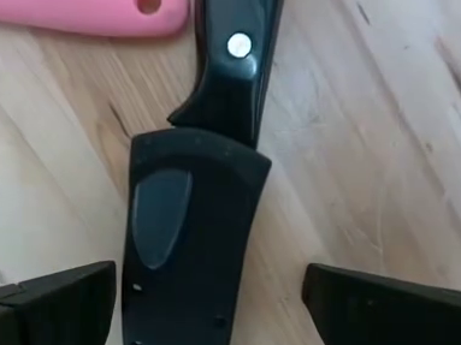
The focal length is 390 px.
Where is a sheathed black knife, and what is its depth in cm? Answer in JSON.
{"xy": [198, 167], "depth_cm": 9.3}
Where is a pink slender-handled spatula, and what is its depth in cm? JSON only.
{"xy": [99, 15], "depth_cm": 9.6}
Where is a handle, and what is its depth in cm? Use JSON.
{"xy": [222, 108], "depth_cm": 9.4}
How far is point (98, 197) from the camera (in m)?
0.108
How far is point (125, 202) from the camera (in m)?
0.108
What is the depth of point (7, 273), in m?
0.113
